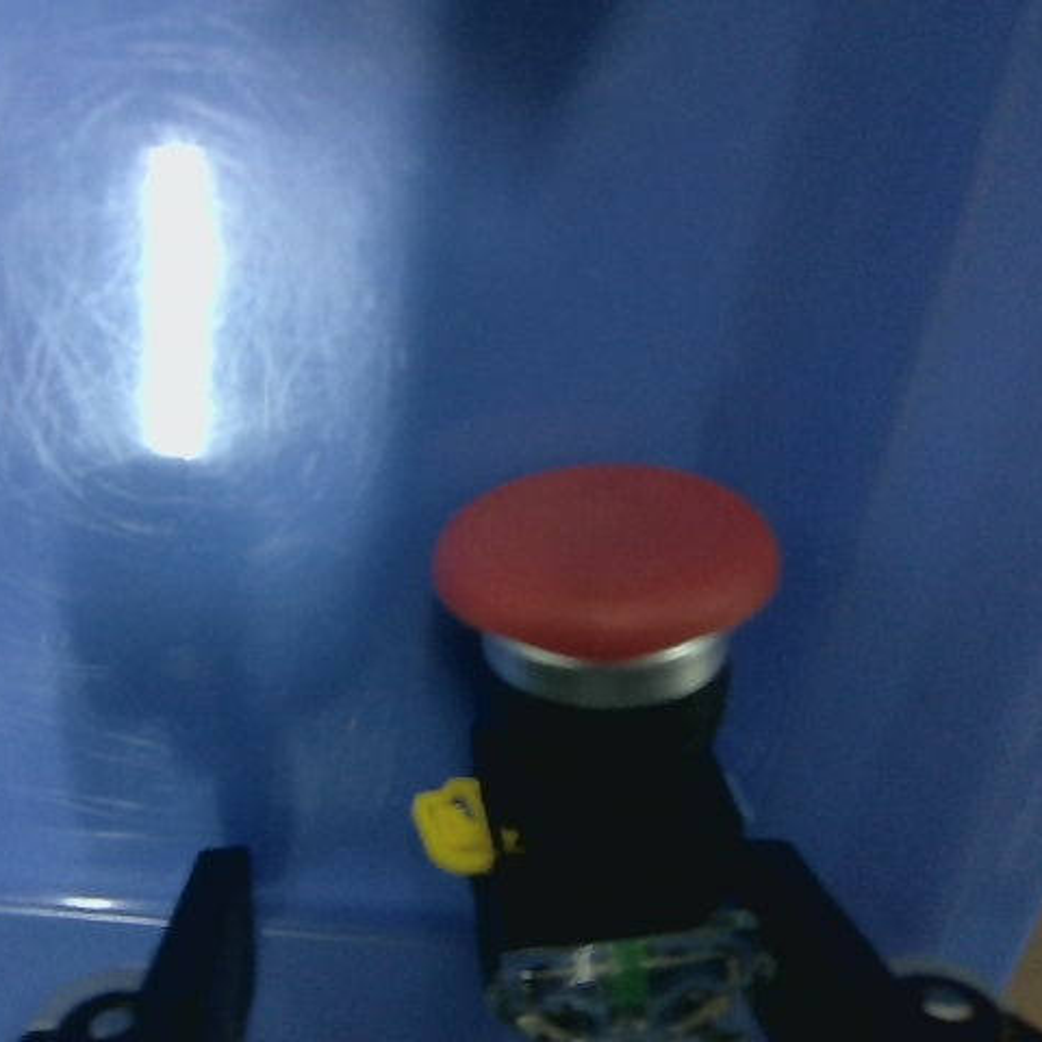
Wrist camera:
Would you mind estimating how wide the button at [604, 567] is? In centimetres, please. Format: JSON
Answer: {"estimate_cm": 4.0}
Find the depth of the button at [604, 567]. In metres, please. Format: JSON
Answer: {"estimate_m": 0.113}
